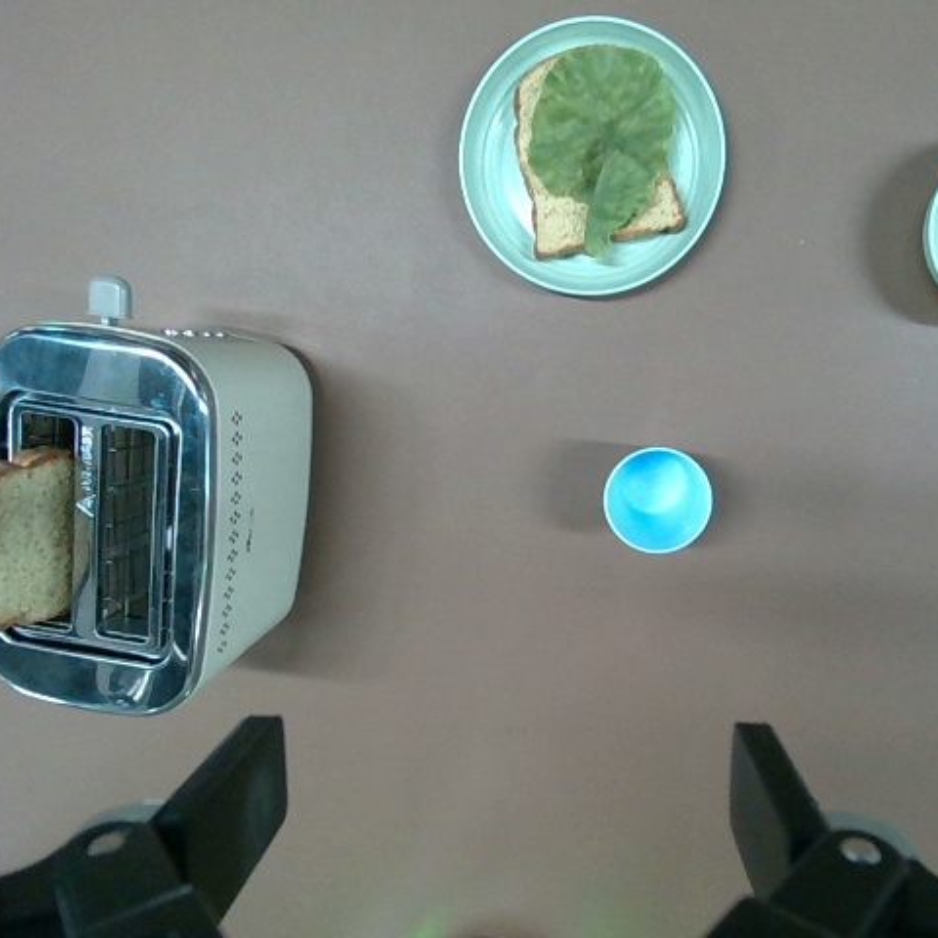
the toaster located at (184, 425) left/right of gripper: left
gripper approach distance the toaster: 0.30 meters
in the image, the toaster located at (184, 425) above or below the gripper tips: above
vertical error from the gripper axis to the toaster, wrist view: 0.07 meters up
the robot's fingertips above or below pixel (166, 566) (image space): below
